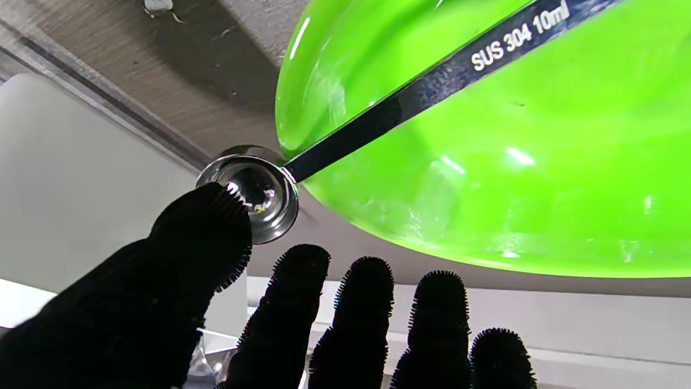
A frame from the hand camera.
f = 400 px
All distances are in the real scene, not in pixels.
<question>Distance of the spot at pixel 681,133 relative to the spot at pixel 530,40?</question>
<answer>~9cm</answer>
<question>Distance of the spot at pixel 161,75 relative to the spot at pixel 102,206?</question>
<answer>~7cm</answer>
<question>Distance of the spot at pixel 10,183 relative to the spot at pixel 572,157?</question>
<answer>~21cm</answer>
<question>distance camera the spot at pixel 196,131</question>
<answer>Somewhere near 22cm.</answer>
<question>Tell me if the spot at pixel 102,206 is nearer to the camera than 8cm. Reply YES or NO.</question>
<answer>NO.</answer>
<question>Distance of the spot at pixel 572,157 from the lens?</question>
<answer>It's roughly 16cm from the lens.</answer>
